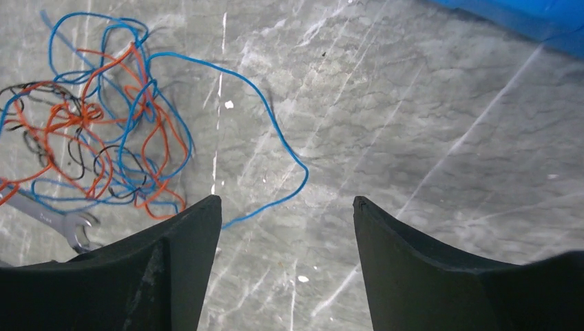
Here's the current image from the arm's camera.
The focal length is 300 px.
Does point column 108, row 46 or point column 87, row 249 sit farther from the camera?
point column 87, row 249
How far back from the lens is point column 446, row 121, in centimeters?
17.2
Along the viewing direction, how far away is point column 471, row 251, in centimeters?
18.4
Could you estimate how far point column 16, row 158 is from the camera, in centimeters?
32.2
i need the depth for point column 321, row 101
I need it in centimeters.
19.4
